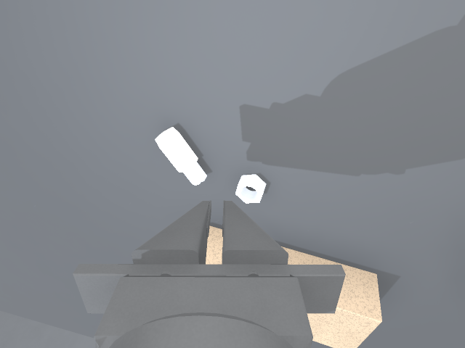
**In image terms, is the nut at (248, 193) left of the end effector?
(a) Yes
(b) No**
(b)

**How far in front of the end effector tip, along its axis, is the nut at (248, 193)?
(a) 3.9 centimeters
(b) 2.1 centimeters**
(a)

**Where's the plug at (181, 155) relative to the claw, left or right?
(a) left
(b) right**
(a)

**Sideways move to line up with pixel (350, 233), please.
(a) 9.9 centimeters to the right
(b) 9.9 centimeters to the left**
(a)

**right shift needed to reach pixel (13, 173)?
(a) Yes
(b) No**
(b)

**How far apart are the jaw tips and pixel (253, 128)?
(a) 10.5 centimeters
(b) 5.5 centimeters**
(b)

